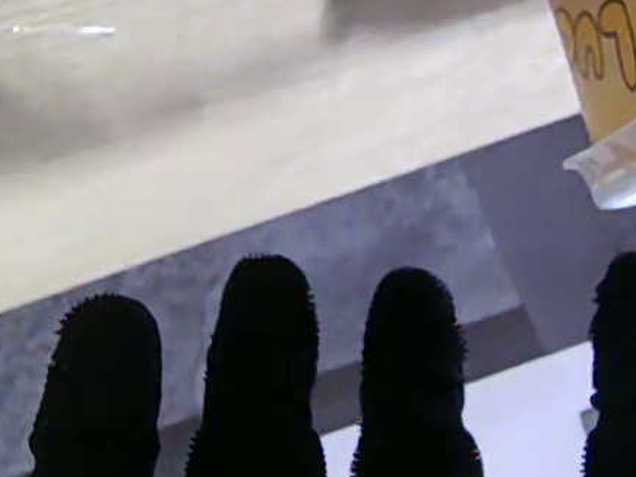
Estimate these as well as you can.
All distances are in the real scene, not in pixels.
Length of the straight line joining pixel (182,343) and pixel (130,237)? 7.7 cm.
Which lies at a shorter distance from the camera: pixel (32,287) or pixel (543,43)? Pixel (543,43).
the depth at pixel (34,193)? 20.8 cm.
